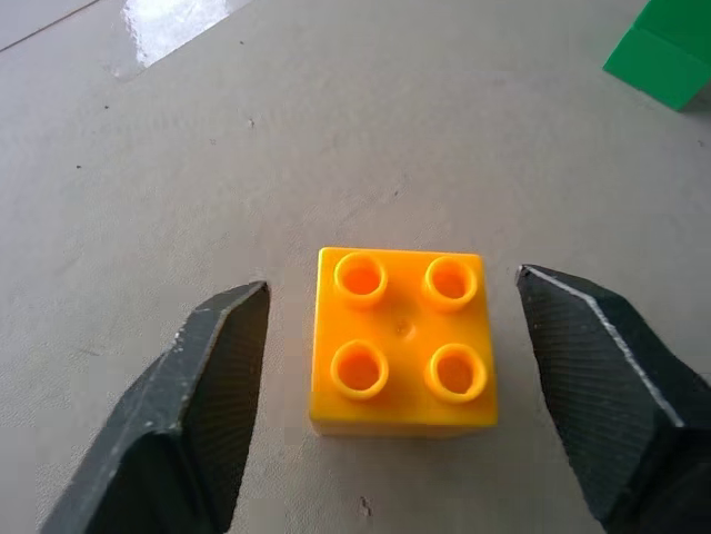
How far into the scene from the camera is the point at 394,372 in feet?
0.256

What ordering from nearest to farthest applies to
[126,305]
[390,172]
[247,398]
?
[247,398]
[126,305]
[390,172]

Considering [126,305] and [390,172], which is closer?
[126,305]

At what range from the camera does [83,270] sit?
12.0cm

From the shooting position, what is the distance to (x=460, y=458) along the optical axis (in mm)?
98

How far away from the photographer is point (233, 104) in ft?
0.490

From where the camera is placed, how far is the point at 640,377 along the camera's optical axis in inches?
2.44

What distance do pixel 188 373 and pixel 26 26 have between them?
7.00 inches

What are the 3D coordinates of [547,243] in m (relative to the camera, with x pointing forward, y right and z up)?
(0.128, 0.056, 0.008)

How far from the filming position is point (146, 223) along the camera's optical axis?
127mm

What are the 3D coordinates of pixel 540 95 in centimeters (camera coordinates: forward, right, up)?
(15.5, 6.6, 6.2)

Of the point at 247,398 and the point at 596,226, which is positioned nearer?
the point at 247,398

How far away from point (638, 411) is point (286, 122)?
0.414ft

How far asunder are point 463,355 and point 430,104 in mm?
104

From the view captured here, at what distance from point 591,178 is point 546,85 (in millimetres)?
42

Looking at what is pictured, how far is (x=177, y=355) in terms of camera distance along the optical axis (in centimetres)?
6.9

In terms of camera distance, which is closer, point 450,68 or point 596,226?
point 596,226

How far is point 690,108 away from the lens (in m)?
0.155

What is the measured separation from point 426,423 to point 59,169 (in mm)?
134

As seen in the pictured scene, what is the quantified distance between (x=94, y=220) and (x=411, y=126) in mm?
103

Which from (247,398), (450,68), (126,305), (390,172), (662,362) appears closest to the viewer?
(662,362)

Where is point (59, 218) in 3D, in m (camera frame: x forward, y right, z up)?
(0.127, -0.087, 0.015)

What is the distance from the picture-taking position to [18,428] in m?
0.101
